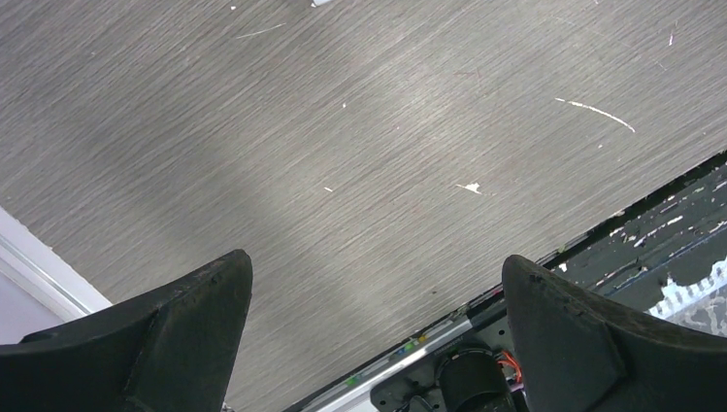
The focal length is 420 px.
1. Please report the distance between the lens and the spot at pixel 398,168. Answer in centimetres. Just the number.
34.6
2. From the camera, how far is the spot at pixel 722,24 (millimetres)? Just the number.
314
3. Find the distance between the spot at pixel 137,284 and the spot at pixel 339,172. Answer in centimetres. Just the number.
20.5
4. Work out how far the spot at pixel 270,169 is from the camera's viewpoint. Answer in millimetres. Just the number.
342
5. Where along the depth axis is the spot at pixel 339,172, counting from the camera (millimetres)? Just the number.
345
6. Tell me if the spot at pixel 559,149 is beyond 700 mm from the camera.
No
